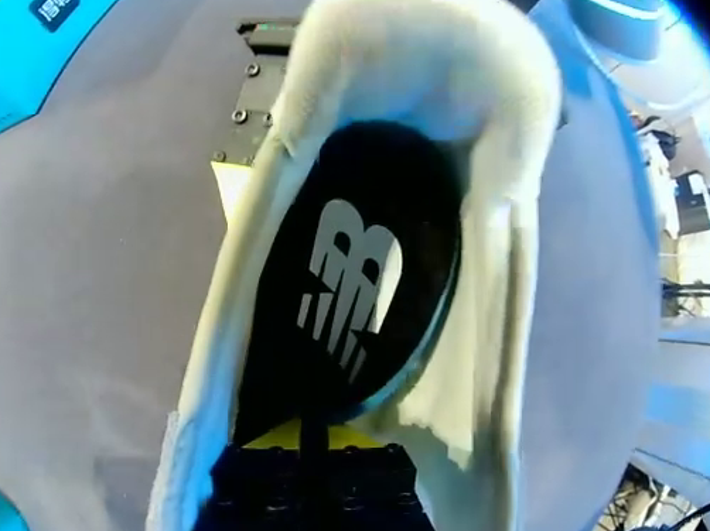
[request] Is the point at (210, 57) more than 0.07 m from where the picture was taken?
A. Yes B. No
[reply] A
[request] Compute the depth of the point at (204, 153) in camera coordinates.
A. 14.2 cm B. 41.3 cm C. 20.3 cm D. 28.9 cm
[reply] A
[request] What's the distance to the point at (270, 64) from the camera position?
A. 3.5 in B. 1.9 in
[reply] A
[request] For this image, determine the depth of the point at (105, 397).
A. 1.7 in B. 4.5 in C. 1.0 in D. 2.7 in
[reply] B
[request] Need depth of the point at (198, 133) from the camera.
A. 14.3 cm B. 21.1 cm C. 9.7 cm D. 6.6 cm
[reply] A
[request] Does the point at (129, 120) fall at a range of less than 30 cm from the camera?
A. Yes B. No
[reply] A
